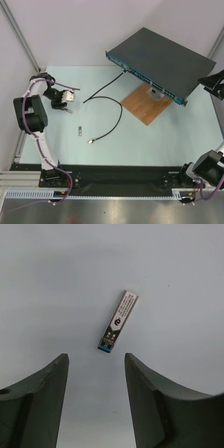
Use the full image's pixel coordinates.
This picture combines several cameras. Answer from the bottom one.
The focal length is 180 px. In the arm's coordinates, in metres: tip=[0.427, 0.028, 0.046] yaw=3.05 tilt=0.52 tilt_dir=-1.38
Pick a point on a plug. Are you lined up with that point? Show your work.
Plug: at (118, 321)
Spot straight below the gripper: (100, 347)
Gap right in the picture ≈ 0.016 m
Gap up in the picture ≈ 0.026 m
Picture right, in the arm's axes = (cos(yaw), sin(yaw)) = (cos(3.05), sin(3.05)) = (-0.996, 0.091)
Picture up, in the arm's axes = (-sin(yaw), cos(yaw)) = (-0.091, -0.996)
Move = gap right * picture right + gap up * picture up = 0.016 * (-0.996, 0.091) + 0.026 * (-0.091, -0.996) = (-0.018, -0.024) m
Target = tip + move = (0.427, 0.028) + (-0.018, -0.024) = (0.409, 0.004) m
Length of the move = sqrt((-0.018)^2 + (-0.024)^2) = 0.030 m
Lined up (within 0.02 m)? 0.030 >= 0.02, so no
